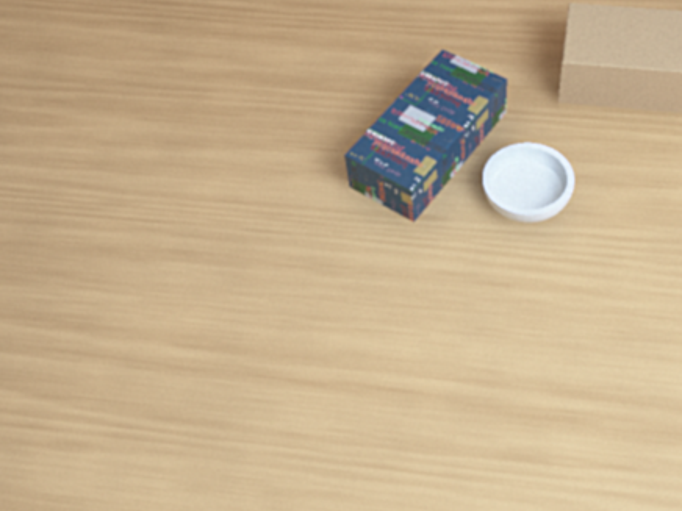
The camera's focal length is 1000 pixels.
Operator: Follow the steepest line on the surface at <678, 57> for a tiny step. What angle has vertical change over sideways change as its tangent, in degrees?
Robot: 0 degrees.
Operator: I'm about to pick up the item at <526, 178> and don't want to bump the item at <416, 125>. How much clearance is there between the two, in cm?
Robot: 1.8cm.
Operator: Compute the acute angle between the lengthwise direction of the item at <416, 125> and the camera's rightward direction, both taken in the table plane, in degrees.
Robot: 53 degrees.
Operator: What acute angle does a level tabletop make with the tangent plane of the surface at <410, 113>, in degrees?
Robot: 0 degrees.
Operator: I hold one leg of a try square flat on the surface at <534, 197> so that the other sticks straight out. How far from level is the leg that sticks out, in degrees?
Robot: 90 degrees.
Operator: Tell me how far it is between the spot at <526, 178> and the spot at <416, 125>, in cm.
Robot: 7.6cm.
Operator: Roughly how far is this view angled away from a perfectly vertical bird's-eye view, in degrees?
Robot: 34 degrees.
